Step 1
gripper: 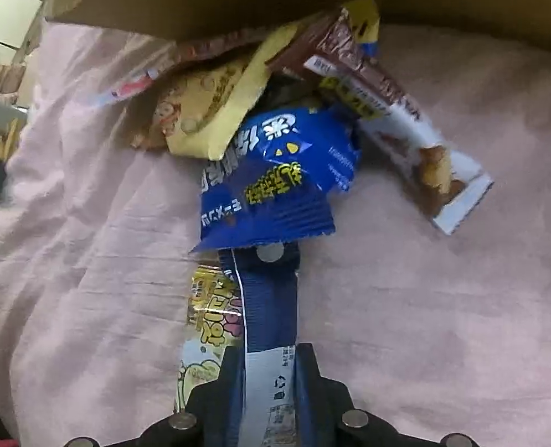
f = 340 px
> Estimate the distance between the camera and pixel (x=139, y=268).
15.7 centimeters
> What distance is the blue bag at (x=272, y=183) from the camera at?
10.3 centimeters
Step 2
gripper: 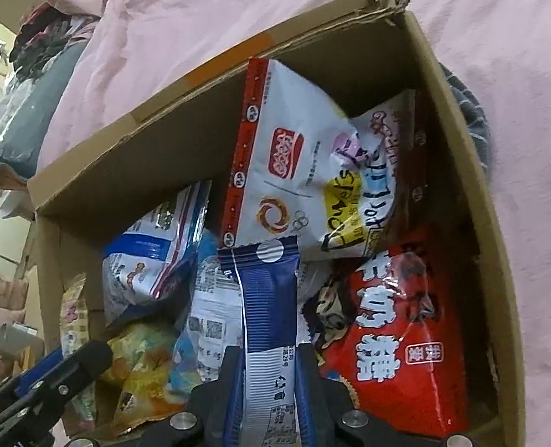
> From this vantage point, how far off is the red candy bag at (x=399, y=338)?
14.1 centimeters
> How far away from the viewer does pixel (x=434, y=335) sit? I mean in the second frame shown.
13.5 centimeters
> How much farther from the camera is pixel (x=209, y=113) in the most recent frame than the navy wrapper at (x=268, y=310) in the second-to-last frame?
5.5 centimeters
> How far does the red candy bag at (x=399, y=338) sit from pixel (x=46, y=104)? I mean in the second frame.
66.3 centimeters
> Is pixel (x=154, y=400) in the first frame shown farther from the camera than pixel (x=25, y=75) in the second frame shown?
no
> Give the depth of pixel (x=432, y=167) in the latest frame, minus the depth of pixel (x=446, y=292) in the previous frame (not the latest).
7.0 centimeters
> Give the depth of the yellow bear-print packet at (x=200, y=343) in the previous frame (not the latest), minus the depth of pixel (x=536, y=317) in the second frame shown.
-3.2 centimeters
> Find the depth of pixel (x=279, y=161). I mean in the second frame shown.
14.5 centimeters
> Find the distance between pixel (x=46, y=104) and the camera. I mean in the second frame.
50.4 centimeters
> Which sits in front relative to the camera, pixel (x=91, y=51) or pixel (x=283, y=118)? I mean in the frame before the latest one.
pixel (x=283, y=118)
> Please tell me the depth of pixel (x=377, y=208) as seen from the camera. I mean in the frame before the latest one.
11.9 centimeters
